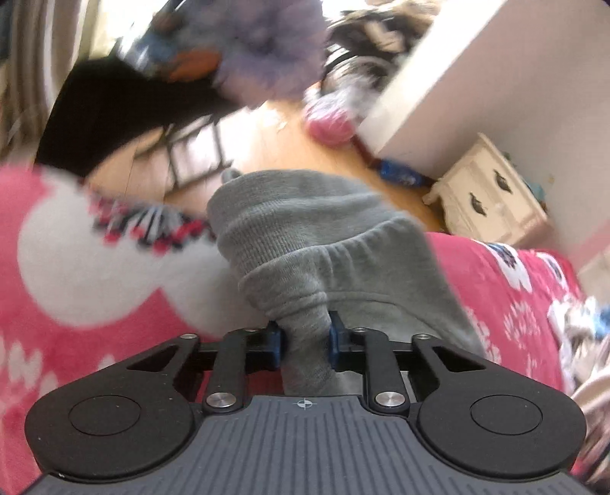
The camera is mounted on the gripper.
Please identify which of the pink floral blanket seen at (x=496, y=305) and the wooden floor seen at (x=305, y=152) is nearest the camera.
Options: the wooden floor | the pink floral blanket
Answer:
the pink floral blanket
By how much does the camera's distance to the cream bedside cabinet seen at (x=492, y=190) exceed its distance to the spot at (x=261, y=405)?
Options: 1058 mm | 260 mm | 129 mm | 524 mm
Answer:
1058 mm
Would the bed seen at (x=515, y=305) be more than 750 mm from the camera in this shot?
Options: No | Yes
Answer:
No
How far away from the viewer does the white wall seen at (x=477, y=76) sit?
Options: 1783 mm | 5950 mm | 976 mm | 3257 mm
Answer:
976 mm
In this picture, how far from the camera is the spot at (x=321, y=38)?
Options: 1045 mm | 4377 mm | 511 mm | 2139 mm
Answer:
511 mm
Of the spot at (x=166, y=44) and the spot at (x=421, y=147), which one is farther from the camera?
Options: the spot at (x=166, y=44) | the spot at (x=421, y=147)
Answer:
the spot at (x=421, y=147)
